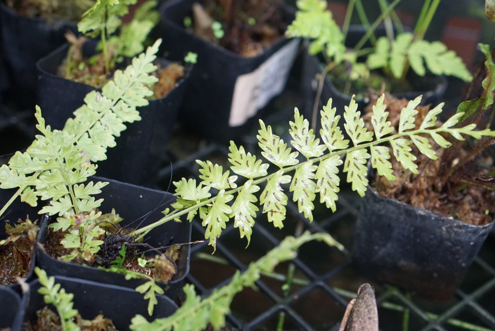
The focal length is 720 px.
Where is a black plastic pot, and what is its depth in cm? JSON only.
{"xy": [130, 212], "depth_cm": 34.0}
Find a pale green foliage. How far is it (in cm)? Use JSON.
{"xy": [417, 57], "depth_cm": 42.7}
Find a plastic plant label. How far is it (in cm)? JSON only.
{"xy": [261, 84], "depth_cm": 44.3}
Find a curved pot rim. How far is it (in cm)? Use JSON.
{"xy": [61, 78], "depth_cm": 36.4}
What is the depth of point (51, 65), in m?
0.387
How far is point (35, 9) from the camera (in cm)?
42.1
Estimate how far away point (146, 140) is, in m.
0.383
